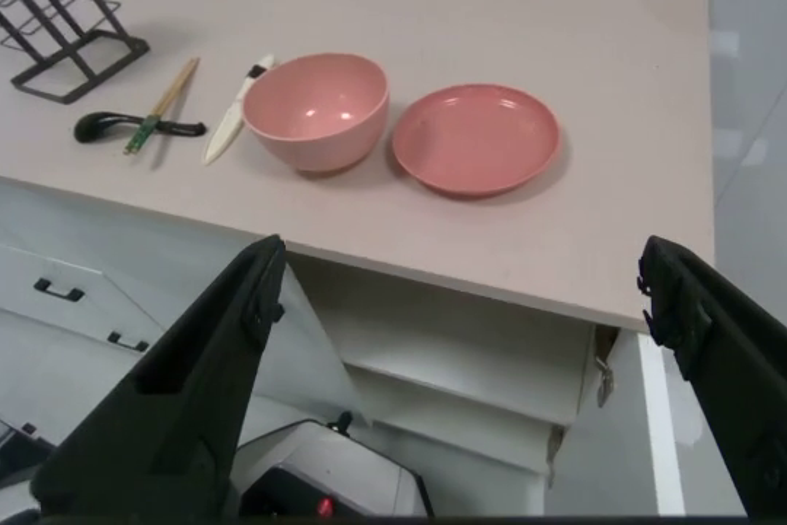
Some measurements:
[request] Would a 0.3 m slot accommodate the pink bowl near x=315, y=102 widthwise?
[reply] yes
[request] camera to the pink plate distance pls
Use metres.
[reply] around 0.500 m
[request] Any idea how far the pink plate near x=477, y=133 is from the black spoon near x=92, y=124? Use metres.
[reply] around 0.443 m
